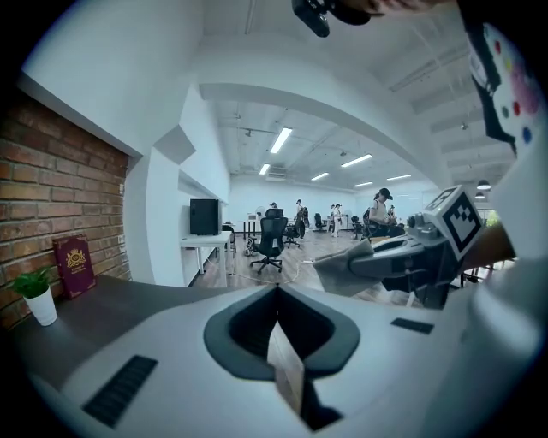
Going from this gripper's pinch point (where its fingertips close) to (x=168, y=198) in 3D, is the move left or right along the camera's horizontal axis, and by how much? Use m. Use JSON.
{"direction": "left", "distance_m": 0.808}

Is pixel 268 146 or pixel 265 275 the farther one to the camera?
pixel 268 146

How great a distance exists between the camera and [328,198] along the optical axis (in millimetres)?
4974

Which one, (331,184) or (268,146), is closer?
(268,146)

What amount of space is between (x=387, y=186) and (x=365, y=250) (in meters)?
6.330

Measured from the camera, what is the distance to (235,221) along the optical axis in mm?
4685

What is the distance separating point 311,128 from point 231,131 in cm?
194.6

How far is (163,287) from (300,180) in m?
5.048

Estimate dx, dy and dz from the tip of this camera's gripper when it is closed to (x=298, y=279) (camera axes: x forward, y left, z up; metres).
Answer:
(1.935, -0.410, -0.945)

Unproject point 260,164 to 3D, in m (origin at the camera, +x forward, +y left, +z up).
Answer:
(4.740, 0.492, 2.137)

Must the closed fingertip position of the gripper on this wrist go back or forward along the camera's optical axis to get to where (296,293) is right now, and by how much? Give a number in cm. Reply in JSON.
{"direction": "back", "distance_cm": 2.2}

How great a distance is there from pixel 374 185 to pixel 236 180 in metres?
5.550

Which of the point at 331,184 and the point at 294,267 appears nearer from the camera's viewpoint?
the point at 294,267

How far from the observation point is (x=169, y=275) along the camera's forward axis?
77.8 cm

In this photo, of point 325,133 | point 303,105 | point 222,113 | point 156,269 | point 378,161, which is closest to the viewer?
point 156,269

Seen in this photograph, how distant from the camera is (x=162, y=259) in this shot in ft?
2.363

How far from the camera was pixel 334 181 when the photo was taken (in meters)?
4.967

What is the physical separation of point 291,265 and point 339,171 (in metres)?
4.352

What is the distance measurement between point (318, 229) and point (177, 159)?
496.2 centimetres

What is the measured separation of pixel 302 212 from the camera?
4360 mm

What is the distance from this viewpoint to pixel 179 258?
0.977m

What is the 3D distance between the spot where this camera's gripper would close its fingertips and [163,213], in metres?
1.032

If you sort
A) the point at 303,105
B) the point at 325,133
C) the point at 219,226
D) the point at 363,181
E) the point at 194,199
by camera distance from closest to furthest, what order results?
the point at 303,105
the point at 194,199
the point at 219,226
the point at 325,133
the point at 363,181

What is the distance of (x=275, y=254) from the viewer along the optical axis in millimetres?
2218

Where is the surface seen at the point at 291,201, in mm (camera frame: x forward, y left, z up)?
(4845, -683, 708)

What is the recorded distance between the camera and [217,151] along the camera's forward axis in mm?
2662

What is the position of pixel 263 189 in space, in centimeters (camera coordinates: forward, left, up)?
(472.7, 38.0, 114.1)
